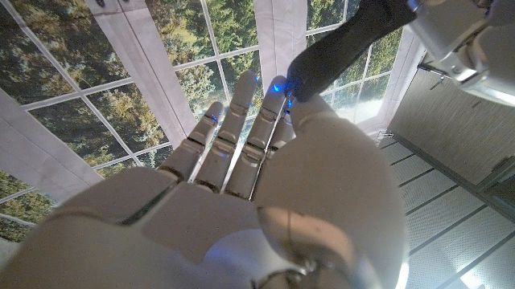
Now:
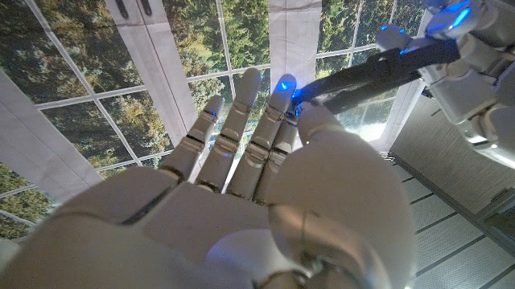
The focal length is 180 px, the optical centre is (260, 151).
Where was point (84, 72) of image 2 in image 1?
[66, 68]
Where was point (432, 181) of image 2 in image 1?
[433, 156]
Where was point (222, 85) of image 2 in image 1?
[211, 71]
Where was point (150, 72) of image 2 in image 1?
[134, 63]
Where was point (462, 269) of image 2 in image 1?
[463, 239]
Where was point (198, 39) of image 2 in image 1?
[181, 24]
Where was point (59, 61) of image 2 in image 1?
[39, 58]
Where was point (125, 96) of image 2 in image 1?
[112, 90]
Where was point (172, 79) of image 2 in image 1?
[158, 68]
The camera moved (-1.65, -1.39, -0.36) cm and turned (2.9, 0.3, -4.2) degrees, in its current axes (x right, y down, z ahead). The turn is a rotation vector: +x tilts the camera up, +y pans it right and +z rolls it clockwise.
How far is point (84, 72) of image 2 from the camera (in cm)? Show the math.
Same point in image 1: (66, 68)
Lens distortion: small, but non-square pixels can throw off triangulation
Estimated depth: about 39.3 cm
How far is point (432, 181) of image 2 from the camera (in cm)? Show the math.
Same point in image 1: (433, 156)
Lens distortion: small
Corrected for the turn = (433, 156) rotated by (-2.9, -0.3, 4.2) degrees = (431, 178)
Parallax in y = 178 - 181 = -3 px, too small to triangulate
Estimated depth: about 166.7 cm
